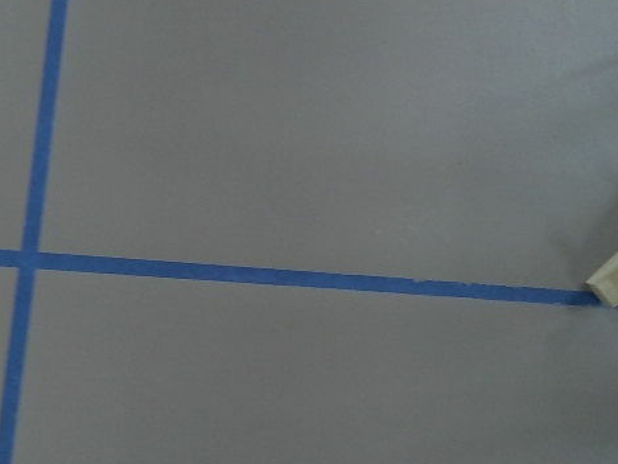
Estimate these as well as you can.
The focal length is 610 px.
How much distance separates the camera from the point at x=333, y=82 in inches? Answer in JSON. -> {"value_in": 14.4}
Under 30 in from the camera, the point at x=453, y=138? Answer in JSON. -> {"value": true}
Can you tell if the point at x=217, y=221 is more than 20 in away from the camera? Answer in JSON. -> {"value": false}
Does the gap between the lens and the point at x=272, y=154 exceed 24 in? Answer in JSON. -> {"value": false}
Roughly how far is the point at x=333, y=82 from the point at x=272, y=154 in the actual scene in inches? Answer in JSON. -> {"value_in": 2.2}
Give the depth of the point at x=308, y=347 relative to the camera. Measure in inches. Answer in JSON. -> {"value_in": 13.7}
